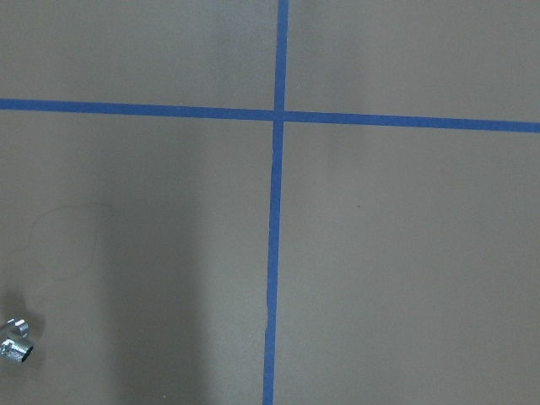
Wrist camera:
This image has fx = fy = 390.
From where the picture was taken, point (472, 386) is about 0.390 meters away.
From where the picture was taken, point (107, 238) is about 0.370 meters away.
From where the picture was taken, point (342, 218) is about 0.381 meters away.
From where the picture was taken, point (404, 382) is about 0.386 meters away.
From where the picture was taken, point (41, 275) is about 0.368 meters away.
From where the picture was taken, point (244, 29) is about 0.372 meters away.
